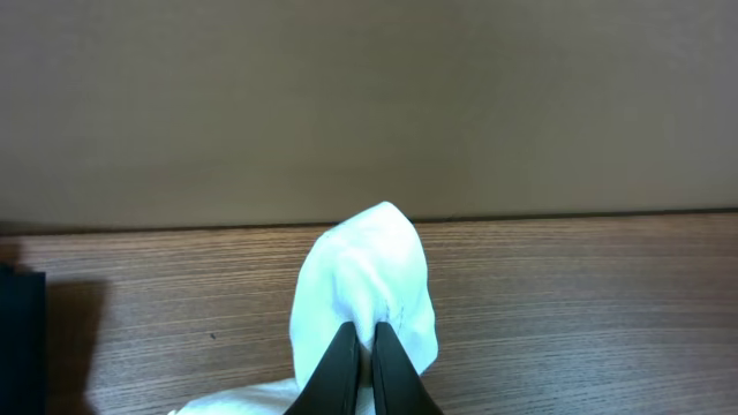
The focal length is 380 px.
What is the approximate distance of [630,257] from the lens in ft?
1.130

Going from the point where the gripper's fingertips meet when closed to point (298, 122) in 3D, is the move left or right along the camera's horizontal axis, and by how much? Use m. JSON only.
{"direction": "left", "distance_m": 0.033}

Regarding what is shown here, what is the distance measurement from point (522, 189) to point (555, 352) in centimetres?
13.1

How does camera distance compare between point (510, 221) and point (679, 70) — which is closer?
point (679, 70)

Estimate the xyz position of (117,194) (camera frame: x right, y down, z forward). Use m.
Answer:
(-0.148, -0.009, 0.218)

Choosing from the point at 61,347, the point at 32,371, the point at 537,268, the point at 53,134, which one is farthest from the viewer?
the point at 537,268

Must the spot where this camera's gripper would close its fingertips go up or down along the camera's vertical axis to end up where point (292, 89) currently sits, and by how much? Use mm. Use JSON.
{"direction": "up", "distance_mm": 83}

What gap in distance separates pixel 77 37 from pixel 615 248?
405 mm

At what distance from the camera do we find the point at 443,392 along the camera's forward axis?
0.868 ft

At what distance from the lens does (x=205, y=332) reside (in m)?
0.253

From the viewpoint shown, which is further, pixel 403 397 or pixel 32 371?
pixel 32 371

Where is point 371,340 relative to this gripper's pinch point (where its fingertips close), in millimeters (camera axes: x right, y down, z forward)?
(1, -4, -10)

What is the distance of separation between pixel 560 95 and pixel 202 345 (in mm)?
261

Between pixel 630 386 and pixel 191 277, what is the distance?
1.135 ft

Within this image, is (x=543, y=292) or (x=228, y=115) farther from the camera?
(x=543, y=292)

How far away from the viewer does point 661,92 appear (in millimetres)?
186

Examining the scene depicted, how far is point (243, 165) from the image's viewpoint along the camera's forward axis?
205 mm

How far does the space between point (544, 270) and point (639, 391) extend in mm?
114

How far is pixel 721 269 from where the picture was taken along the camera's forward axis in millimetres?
359

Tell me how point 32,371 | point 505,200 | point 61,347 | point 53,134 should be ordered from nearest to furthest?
point 53,134, point 32,371, point 61,347, point 505,200

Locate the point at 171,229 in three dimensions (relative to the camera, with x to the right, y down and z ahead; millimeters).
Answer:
(-147, 16, 277)

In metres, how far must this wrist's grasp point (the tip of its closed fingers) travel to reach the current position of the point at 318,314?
0.022

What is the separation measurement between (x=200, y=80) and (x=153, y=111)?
0.030 m

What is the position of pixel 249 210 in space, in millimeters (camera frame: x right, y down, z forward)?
(-84, 1, 261)

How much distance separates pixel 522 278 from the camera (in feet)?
1.031

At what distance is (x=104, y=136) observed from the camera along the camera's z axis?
0.552 ft

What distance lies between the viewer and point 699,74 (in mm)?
176
